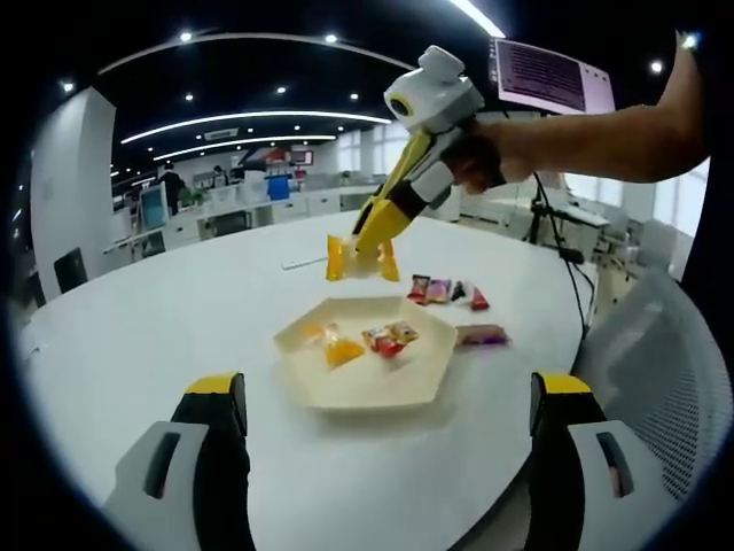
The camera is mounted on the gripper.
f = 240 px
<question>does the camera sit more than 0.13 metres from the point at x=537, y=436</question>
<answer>nope</answer>
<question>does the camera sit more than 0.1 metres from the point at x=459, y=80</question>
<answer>yep</answer>
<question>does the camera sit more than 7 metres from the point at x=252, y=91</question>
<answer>nope</answer>
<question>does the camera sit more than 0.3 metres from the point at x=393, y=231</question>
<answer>nope</answer>
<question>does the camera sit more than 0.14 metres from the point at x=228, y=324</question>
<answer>yep</answer>
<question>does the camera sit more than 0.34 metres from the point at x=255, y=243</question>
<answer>yep</answer>
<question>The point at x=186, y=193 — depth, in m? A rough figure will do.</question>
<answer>~4.00 metres</answer>
